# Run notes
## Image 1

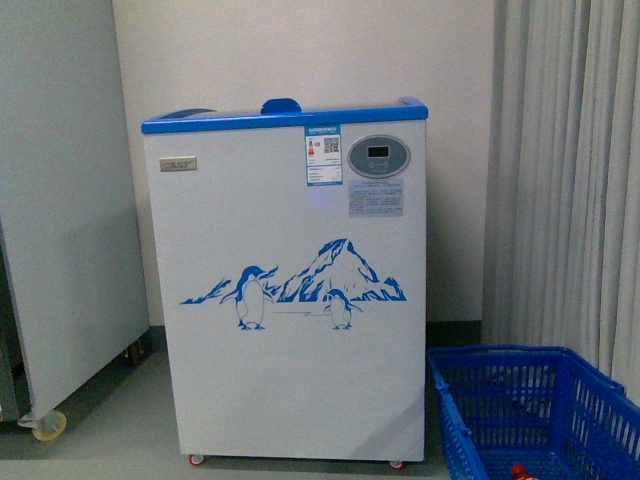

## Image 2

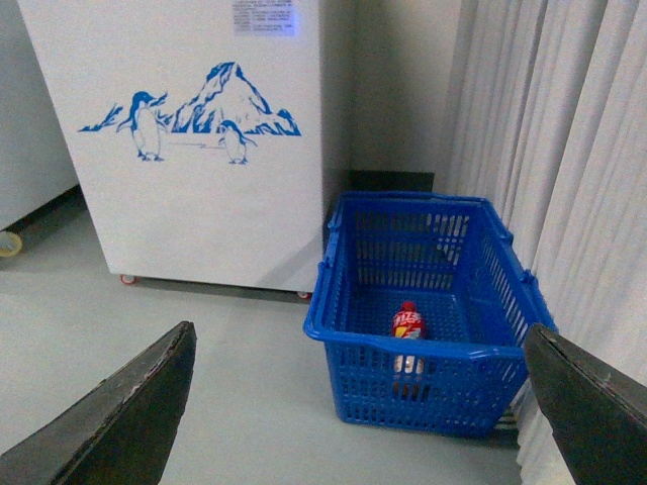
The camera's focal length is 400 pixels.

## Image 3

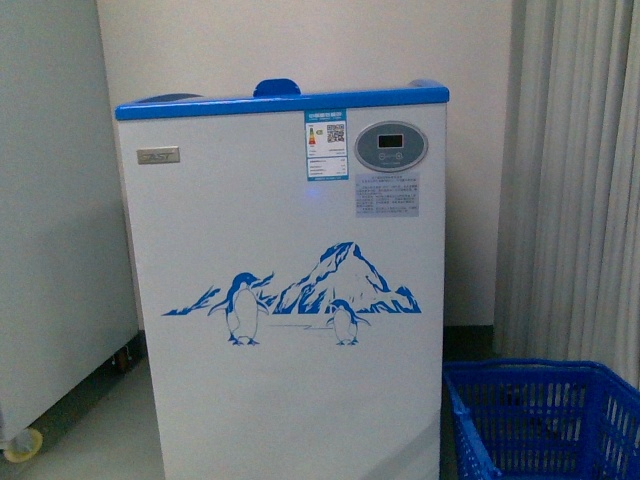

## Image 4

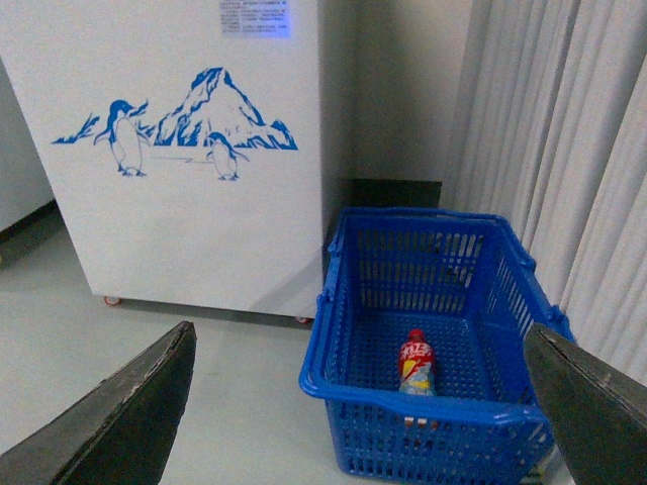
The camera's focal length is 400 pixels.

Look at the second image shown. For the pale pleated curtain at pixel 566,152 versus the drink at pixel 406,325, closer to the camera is the pale pleated curtain.
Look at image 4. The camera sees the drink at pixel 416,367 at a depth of 68 cm.
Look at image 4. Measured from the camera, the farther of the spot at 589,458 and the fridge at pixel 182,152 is the fridge at pixel 182,152.
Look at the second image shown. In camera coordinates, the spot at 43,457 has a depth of 6 cm.
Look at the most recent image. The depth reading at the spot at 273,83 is 57 cm.
